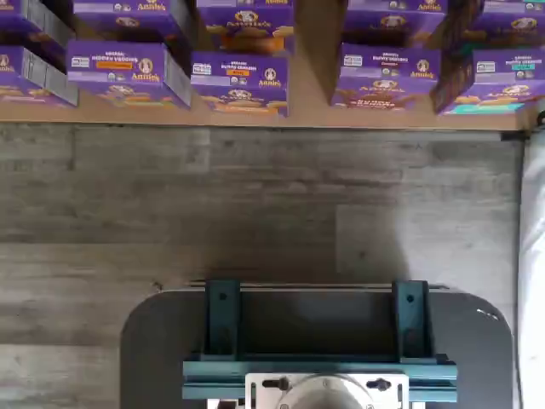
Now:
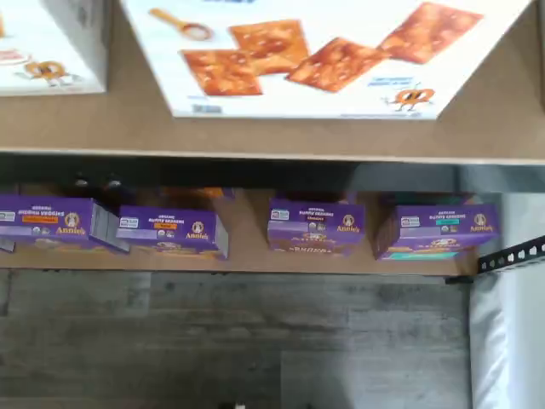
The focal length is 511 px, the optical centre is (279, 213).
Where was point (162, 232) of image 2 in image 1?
[234, 79]
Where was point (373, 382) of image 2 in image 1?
[424, 232]
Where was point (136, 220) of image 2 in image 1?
[209, 66]
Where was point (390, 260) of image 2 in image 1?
[452, 114]
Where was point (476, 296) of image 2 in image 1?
[532, 152]
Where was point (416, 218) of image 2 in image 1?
[492, 63]
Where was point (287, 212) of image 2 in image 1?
[360, 58]
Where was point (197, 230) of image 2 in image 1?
[270, 77]
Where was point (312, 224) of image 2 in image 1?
[386, 70]
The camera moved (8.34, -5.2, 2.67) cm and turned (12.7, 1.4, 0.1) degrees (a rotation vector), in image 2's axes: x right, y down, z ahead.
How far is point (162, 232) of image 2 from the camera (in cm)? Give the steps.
Same point in image 1: (234, 79)
Lens distortion: small
With the camera's turn undone = (234, 79) rotated by (-12.7, -1.4, -0.1) degrees = (223, 195)
Parallax in x = 223 − 162 = 61 px
Pixels from centre = 223 − 279 = -56 px
Depth = (focal length × move right − pixels from centre × move ahead) ÷ parallax = (511 × 8.34 − (-56) × 2.67) ÷ 61 = (4261.74 − (-149.52)) ÷ 61 = 4411.26 ÷ 61 = 72.3 cm
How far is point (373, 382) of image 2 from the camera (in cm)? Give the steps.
Same point in image 1: (424, 232)
Lens distortion: small
With the camera's turn undone = (424, 232) rotated by (-12.7, -1.4, -0.1) degrees = (415, 348)
Parallax in x = 415 − 373 = 42 px
Pixels from centre = 415 − 279 = 136 px
Depth = (focal length × move right − pixels from centre × move ahead) ÷ parallax = (511 × 8.34 − 136 × 2.67) ÷ 42 = (4261.74 − 363.12) ÷ 42 = 3898.62 ÷ 42 = 92.8 cm
